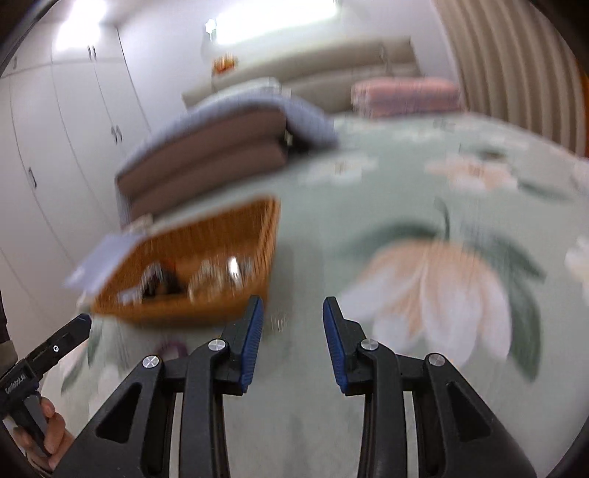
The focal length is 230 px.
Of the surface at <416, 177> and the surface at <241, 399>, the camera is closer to the surface at <241, 399>.
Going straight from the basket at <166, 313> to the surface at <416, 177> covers 17 inches.
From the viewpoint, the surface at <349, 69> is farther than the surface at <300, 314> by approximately 41 inches.
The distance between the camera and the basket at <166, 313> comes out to 7 inches.
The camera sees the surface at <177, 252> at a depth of 14 inches.
